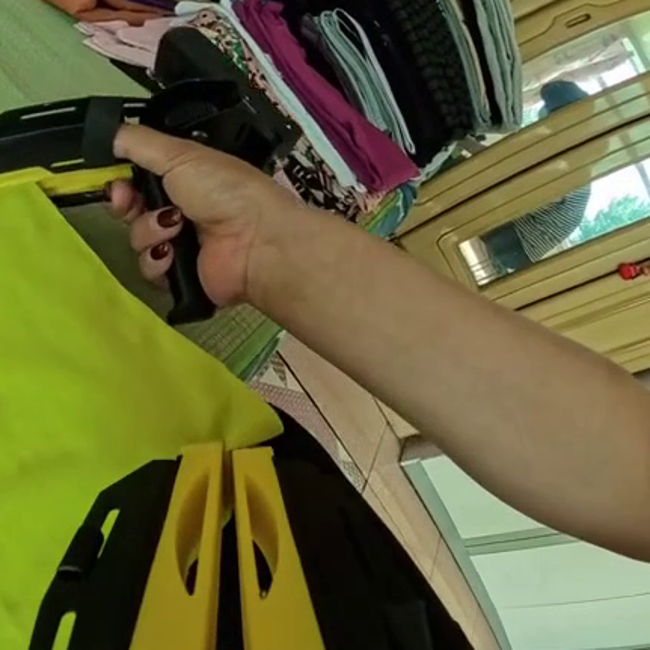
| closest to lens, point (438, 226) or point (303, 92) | point (303, 92) |
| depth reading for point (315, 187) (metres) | 1.2 |
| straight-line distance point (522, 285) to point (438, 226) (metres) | 0.5 |
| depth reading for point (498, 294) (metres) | 2.3 |
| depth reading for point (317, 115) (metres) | 1.2 |
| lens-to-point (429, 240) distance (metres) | 2.3 |
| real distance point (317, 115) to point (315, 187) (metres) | 0.2 |
